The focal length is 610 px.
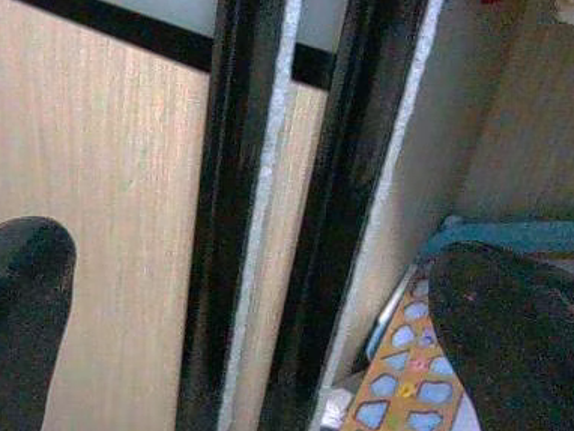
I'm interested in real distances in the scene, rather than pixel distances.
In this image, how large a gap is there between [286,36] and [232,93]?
47 mm

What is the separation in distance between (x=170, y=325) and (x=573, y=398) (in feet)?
1.380

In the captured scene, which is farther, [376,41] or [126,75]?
[126,75]

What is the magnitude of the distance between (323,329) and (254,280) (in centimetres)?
5.8

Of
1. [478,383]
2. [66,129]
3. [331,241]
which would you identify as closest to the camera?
[478,383]

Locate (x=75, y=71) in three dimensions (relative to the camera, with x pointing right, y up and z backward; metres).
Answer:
(-0.149, 0.102, -0.420)

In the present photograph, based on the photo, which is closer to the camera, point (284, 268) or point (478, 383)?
point (478, 383)

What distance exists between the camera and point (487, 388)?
0.296 feet

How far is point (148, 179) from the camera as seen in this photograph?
416 mm

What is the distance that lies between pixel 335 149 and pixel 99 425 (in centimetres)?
42.5

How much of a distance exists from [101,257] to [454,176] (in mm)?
465

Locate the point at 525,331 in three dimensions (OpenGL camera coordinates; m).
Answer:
(0.029, -0.014, -0.079)

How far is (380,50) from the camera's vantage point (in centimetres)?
31.6

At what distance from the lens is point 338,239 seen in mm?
375

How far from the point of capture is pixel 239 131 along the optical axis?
0.353 metres

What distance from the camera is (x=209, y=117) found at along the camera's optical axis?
13.81 inches

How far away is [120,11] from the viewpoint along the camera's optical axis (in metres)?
0.376

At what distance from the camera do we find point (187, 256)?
0.422m

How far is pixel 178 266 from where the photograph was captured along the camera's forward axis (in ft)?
1.421

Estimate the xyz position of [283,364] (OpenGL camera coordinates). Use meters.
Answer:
(-0.003, -0.107, -0.442)

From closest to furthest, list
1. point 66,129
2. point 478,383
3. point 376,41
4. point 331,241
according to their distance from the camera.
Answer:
point 478,383 < point 376,41 < point 331,241 < point 66,129

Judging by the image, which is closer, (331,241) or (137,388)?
(331,241)

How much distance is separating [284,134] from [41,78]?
209 mm
